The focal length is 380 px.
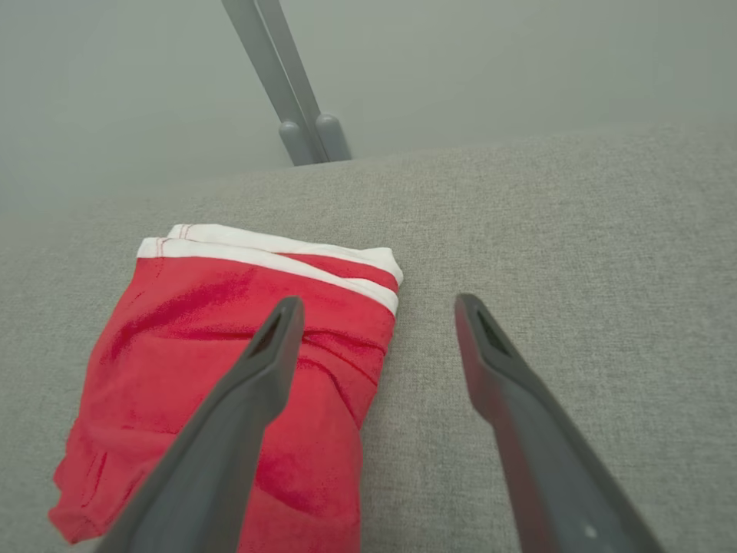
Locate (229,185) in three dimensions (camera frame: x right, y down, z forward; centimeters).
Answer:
(-13.4, -8.7, 36.2)

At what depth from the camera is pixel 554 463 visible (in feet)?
0.21

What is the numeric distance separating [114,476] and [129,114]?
70.9 cm

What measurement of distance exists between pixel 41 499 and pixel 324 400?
182 mm

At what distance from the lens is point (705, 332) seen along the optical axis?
183 millimetres

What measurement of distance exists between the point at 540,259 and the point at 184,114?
0.66 metres

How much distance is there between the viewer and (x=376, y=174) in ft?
1.05

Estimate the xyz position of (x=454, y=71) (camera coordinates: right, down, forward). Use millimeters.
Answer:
(122, -295, 543)

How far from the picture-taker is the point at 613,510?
0.186 ft

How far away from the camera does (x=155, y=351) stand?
7.10 inches

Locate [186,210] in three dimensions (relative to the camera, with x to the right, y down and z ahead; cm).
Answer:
(-17.0, -6.2, 34.8)

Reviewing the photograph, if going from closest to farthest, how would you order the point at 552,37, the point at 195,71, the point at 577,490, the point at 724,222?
the point at 577,490, the point at 724,222, the point at 552,37, the point at 195,71

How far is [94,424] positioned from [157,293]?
0.218 feet

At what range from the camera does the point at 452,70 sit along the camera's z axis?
54.2 cm

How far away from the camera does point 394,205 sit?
11.37 inches

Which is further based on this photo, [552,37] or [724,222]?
[552,37]

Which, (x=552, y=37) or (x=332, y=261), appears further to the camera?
(x=552, y=37)

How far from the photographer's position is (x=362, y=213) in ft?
0.95

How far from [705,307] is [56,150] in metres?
1.01

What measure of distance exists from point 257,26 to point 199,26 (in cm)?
8.7

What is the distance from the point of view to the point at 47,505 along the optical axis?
0.642 ft

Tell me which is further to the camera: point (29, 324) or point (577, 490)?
point (29, 324)

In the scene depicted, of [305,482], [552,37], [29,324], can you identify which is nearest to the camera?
[305,482]
